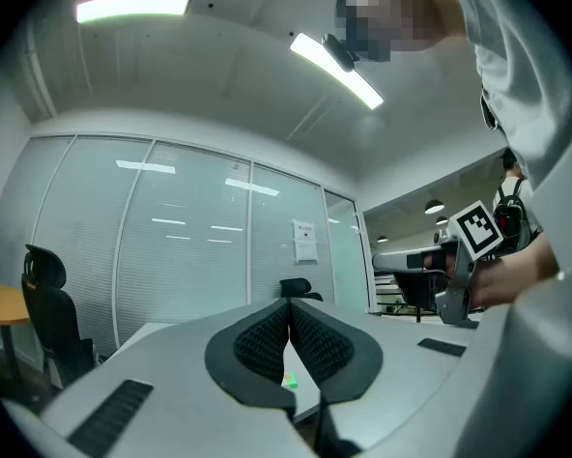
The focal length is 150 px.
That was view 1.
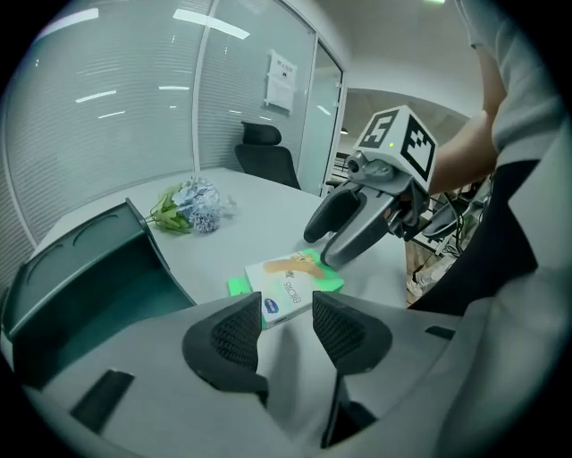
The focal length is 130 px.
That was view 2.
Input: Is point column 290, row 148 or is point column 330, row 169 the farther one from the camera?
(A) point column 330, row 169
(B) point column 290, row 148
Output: (A)
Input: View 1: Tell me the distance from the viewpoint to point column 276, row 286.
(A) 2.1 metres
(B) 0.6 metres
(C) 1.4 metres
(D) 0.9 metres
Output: (C)
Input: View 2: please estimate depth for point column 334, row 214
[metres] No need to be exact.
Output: 0.2 metres
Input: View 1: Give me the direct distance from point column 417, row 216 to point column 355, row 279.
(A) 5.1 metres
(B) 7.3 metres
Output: (A)
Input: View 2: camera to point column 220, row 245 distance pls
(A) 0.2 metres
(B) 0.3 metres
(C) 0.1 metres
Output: (A)
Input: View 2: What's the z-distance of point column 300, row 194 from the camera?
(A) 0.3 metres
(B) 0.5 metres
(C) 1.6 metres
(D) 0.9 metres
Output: (B)
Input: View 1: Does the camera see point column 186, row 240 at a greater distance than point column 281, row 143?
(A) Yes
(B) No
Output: (B)
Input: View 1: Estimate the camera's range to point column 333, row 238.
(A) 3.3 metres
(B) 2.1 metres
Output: (B)
